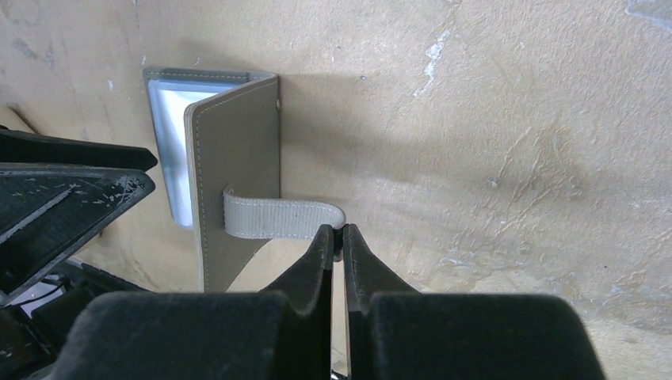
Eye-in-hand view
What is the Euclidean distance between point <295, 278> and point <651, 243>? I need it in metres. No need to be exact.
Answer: about 0.14 metres
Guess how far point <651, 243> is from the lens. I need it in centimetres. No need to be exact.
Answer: about 14 centimetres
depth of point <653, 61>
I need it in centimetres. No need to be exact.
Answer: about 12 centimetres
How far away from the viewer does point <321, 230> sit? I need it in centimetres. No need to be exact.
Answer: about 13 centimetres
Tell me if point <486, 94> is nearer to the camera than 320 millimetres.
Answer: yes
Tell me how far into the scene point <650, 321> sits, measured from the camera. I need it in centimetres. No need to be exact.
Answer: about 15 centimetres
